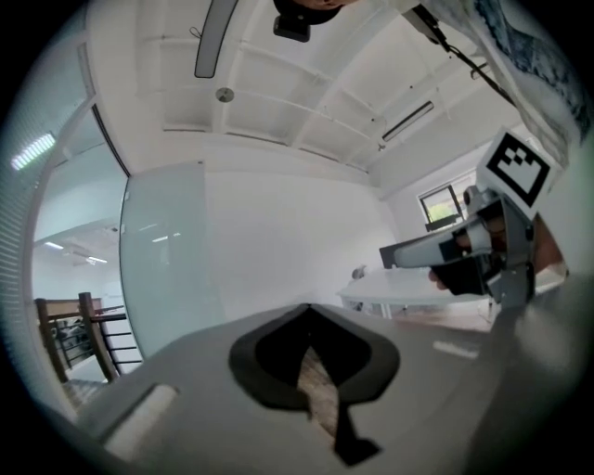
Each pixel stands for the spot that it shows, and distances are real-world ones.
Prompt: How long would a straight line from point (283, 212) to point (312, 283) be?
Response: approx 3.4 ft

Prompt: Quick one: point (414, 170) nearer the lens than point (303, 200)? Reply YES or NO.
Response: NO

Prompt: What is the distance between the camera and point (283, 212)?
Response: The depth is 6.1 ft.

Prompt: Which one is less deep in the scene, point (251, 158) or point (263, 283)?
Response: The closer one is point (263, 283).

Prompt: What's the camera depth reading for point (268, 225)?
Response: 5.5 ft from the camera.

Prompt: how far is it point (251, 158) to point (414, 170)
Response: Around 12.7 ft, point to point.

